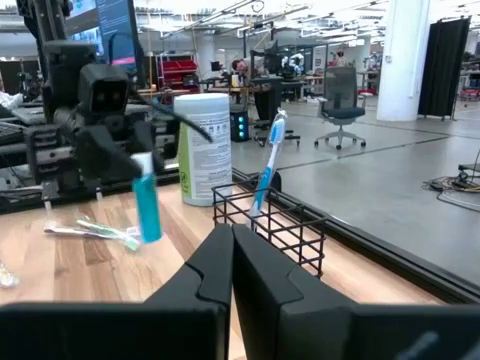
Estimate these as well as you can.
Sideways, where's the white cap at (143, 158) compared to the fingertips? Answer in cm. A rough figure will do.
7 left

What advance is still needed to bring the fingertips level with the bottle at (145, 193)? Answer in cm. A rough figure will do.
21

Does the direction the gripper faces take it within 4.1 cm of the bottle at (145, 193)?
No

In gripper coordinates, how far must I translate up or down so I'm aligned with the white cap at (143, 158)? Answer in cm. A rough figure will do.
4 down

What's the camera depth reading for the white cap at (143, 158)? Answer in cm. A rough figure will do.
33

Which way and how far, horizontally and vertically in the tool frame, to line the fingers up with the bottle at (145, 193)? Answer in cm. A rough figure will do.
7 left, 7 down

